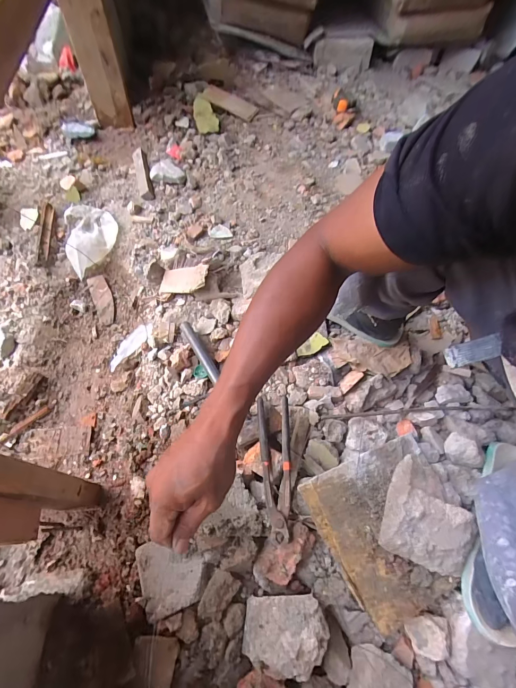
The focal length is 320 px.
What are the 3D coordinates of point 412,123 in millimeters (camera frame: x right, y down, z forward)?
(531, -760, 1117)

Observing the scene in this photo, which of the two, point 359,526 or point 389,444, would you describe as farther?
point 389,444

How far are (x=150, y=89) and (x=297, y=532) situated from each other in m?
1.311

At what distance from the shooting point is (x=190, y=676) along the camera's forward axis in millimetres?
435

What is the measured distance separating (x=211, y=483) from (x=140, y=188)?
0.869 meters

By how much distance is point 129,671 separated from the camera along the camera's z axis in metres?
0.412

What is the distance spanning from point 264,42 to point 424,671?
1757 millimetres

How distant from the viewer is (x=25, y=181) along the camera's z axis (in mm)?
848

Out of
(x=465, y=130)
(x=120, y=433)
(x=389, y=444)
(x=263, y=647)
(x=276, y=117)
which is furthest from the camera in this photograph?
(x=276, y=117)

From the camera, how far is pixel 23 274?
0.714 metres

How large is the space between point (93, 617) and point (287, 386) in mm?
436

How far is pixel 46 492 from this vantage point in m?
0.394

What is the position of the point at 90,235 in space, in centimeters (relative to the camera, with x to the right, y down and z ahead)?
(-40.4, -26.2, 78.1)

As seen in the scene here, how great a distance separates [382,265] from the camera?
0.295 meters

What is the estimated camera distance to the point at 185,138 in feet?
3.259

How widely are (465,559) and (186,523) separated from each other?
39.7 cm

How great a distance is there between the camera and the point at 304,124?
1128mm

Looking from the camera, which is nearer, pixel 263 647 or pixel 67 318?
pixel 263 647

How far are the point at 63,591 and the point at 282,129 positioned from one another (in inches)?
51.90

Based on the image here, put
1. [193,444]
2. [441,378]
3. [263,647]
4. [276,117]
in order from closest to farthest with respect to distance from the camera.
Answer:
[193,444] → [263,647] → [441,378] → [276,117]

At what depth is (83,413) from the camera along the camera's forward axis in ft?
2.034

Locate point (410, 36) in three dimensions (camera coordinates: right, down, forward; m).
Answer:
(0.575, -1.158, 1.220)

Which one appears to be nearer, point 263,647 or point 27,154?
point 263,647
